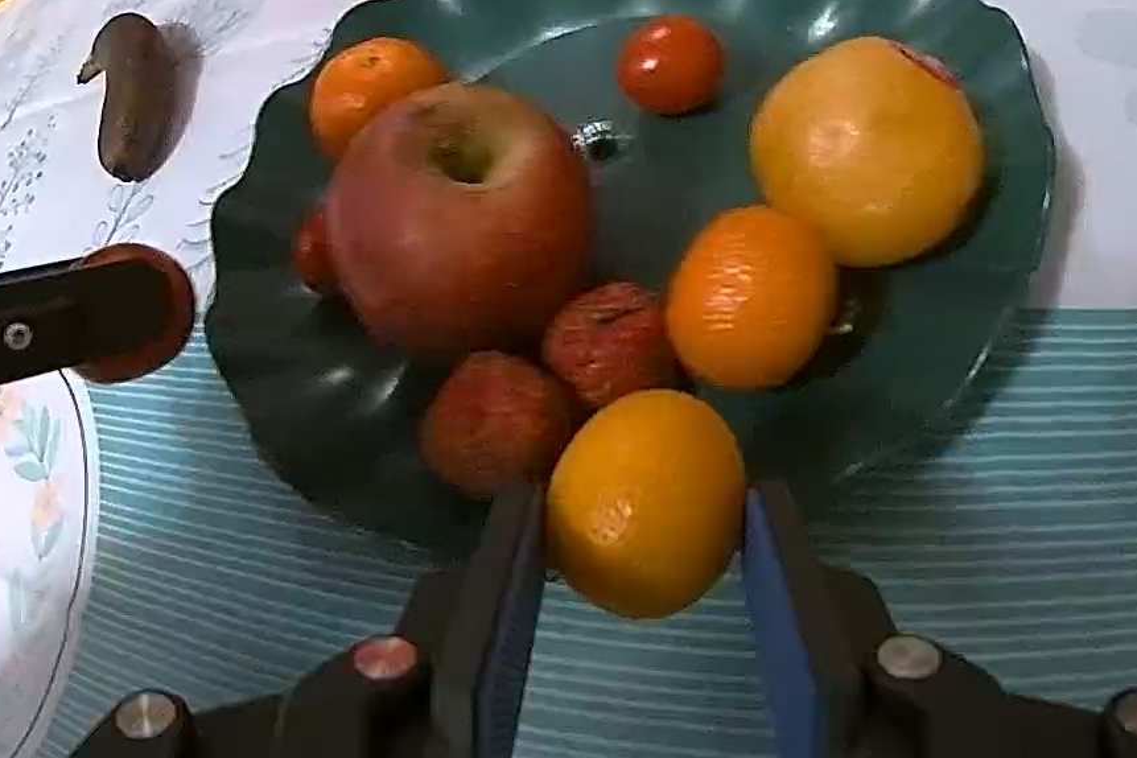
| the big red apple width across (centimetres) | 6.2 |
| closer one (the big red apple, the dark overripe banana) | big red apple |
